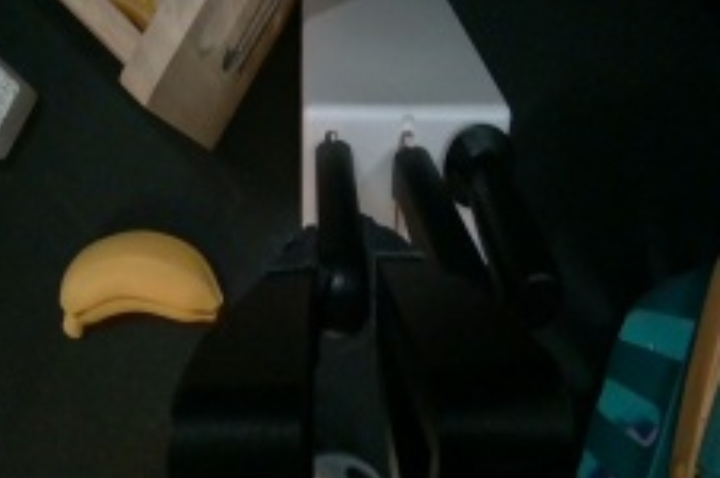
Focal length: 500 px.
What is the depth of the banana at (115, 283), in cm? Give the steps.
Actual size ~ 7.8 cm
Edges: (63, 289), (212, 272)
Size in the image = sqrt((212 - 63)**2 + (289 - 272)**2) = 150 px
Distance from the camera = focal length * actual size / size in the image = 500 * 7.8 / 150 = 26.0 cm
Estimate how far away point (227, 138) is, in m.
0.291
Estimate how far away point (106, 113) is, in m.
0.294
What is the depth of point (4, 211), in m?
0.293
